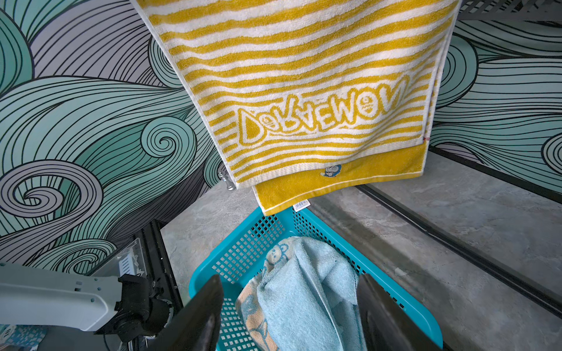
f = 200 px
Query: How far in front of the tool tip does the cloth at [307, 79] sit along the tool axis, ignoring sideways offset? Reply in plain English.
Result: To be level with the cloth at [307, 79], the gripper must still advance 0.216 m.
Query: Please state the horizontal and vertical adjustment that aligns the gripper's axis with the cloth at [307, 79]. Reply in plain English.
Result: To line the gripper up with the cloth at [307, 79] in its own frame, it should move 0.025 m right and 0.075 m up.
